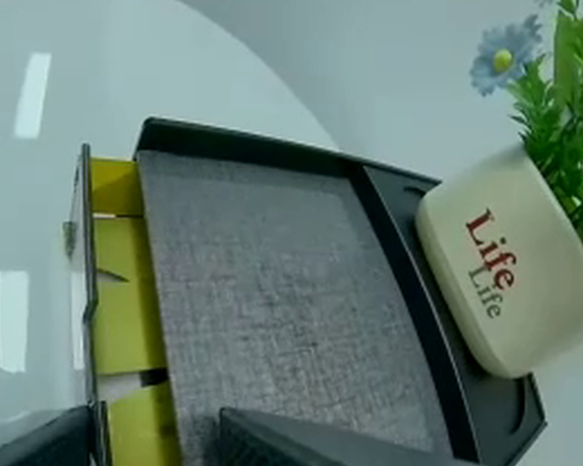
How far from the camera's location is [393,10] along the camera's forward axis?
1.254 ft

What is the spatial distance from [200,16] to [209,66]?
0.16 metres

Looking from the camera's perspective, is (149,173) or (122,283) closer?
(122,283)

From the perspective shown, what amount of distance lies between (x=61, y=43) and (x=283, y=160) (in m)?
0.26

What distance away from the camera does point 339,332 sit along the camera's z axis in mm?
161

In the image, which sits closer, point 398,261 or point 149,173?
point 149,173

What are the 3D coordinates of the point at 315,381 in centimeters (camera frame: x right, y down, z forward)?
(1.2, 6.1, 13.9)

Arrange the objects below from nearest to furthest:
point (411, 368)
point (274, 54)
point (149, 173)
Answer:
1. point (149, 173)
2. point (411, 368)
3. point (274, 54)

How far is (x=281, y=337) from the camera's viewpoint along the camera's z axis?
0.14m

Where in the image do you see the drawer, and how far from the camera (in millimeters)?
[128,319], 111 millimeters

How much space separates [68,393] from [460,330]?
0.676 ft

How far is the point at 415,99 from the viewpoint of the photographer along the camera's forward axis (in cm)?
36.3

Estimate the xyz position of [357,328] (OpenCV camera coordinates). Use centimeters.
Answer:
(3.3, 4.5, 16.9)

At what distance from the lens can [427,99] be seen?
0.35 m

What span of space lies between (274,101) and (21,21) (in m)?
0.30

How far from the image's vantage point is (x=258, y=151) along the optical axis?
186 millimetres

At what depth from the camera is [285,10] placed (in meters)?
0.54

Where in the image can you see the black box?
(290, 281)

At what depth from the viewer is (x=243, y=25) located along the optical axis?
648mm
